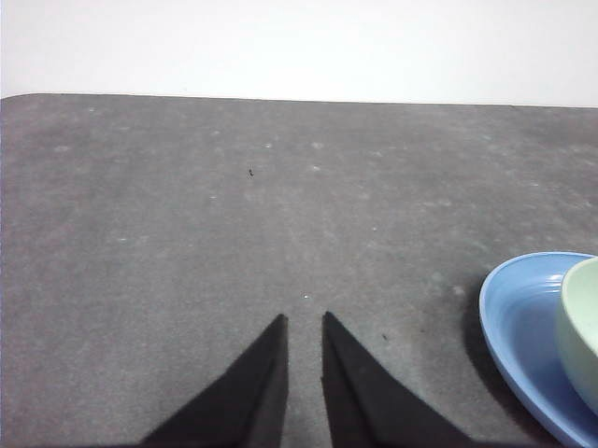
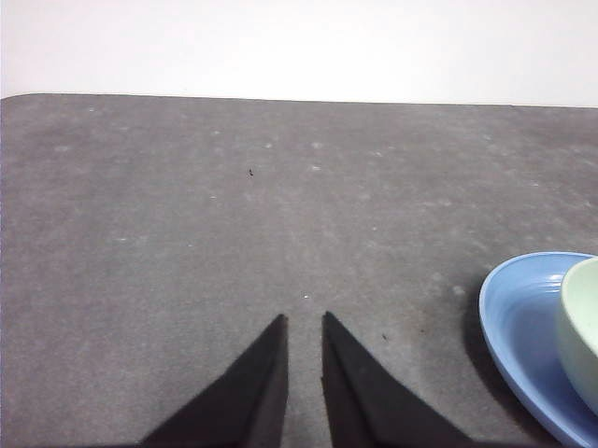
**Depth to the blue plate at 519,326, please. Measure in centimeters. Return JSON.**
{"result_cm": 29.9}

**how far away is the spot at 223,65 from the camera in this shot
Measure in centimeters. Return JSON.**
{"result_cm": 68.0}

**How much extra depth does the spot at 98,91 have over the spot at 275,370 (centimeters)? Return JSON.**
{"result_cm": 57.6}

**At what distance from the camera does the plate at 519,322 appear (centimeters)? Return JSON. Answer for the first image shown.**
{"result_cm": 30.2}

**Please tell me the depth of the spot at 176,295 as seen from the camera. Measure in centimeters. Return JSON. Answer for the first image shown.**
{"result_cm": 30.1}

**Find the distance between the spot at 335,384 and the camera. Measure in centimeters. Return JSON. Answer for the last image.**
{"result_cm": 9.4}

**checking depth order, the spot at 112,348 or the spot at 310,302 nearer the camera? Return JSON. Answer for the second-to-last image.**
{"result": "spot at 112,348"}

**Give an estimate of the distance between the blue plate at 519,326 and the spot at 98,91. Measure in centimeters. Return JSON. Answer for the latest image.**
{"result_cm": 66.4}

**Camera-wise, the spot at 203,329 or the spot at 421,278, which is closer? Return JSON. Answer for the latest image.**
{"result": "spot at 203,329"}

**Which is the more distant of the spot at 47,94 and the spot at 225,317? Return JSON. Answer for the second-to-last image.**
{"result": "spot at 47,94"}

